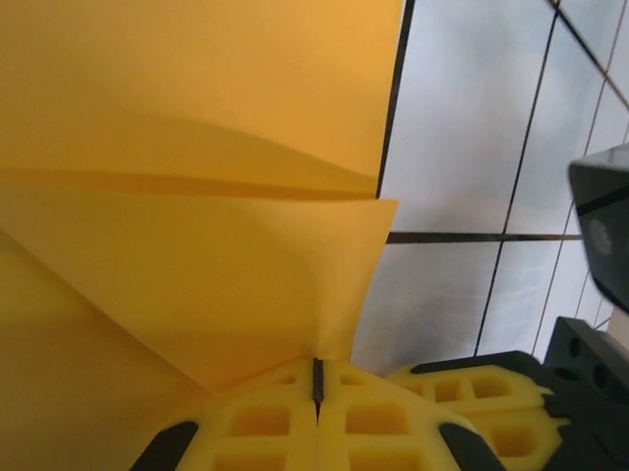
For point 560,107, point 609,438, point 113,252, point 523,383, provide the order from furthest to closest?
point 560,107
point 523,383
point 609,438
point 113,252

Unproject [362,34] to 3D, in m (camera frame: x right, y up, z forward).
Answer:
(0.012, 0.049, 0.093)

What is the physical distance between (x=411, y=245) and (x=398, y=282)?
0.042 feet

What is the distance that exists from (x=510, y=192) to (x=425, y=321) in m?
0.075

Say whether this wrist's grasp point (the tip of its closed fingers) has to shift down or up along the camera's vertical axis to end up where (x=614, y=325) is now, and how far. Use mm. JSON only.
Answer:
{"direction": "down", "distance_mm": 74}

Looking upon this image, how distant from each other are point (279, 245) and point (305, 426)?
1.48 inches

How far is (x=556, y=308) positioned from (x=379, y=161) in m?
0.241

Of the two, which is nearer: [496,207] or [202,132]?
[202,132]

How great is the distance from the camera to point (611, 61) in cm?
23.3

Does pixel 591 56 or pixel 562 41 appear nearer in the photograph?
pixel 562 41

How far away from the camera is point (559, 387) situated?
0.106 metres

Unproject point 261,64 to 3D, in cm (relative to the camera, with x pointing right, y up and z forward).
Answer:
(-1.0, 3.4, 7.7)

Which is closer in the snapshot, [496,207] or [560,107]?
[496,207]

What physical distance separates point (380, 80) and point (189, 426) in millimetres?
89

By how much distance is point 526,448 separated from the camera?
3.59 inches

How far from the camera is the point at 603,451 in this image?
8.3 cm

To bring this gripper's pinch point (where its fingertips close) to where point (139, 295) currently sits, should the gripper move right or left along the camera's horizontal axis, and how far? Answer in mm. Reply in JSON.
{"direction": "left", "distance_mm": 33}

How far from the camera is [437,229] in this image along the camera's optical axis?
138 millimetres

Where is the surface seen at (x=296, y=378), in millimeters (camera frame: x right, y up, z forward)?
(-3, -29, 81)

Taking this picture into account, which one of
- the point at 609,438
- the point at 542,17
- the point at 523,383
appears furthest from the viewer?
the point at 542,17

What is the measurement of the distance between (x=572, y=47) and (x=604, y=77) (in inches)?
2.65

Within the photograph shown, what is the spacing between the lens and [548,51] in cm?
16.8

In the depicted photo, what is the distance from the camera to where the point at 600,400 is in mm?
100

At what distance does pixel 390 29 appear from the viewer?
0.324 ft

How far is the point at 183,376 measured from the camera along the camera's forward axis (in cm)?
8.0

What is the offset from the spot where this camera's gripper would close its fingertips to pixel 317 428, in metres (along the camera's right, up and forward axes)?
(-0.001, 0.003, -0.031)

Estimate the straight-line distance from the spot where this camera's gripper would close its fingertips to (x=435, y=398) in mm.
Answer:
46
